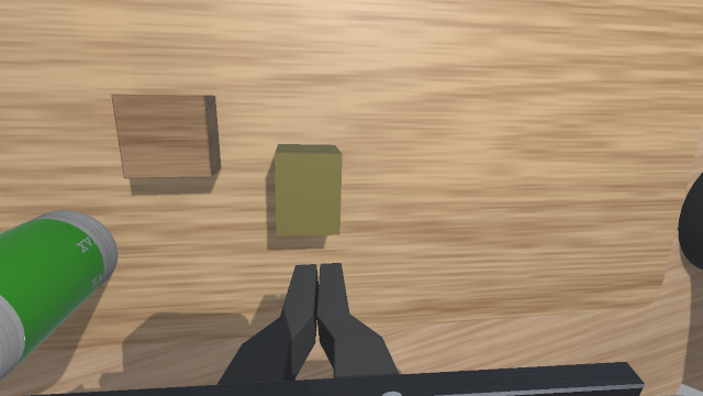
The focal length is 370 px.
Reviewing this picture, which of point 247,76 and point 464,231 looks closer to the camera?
point 247,76

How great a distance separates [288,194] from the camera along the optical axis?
0.169 m

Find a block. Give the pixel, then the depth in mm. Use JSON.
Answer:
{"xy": [308, 189], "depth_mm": 169}

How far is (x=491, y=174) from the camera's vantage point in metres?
0.216

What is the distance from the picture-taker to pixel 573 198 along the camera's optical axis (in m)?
0.228

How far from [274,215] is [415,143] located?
87 mm

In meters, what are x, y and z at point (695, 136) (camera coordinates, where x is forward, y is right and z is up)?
(0.229, 0.212, 0.037)

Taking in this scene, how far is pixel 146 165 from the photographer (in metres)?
0.165

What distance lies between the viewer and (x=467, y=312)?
0.239 metres

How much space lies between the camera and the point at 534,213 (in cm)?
22.7

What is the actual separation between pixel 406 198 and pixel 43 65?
0.188m

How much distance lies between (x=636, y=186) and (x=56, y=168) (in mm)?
327

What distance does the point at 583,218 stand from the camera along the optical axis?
23.3 cm

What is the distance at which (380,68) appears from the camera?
192mm

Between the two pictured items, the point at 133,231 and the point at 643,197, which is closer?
the point at 133,231

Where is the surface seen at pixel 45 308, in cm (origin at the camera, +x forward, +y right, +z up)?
(14.1, -11.6, -4.2)

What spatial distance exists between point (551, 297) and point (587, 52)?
15.1 centimetres

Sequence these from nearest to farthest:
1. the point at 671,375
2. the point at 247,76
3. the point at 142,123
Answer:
1. the point at 142,123
2. the point at 247,76
3. the point at 671,375
